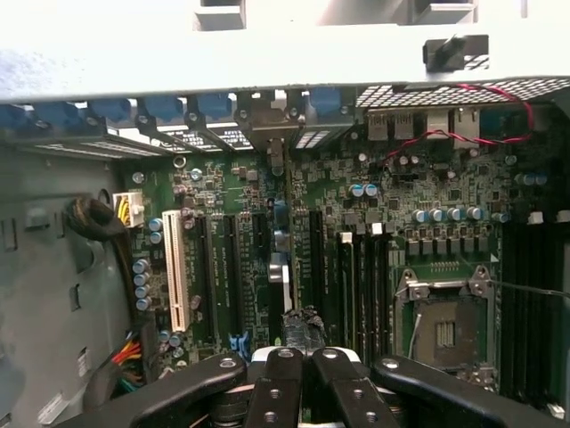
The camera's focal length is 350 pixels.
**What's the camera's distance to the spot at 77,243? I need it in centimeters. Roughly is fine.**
20 cm.

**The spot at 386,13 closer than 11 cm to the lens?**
No.

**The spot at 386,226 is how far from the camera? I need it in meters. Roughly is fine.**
0.24 m.

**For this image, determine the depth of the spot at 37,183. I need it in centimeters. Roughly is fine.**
17 cm.

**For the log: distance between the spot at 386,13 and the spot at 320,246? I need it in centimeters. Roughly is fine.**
18 cm.

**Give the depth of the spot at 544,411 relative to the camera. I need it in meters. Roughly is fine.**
0.26 m.

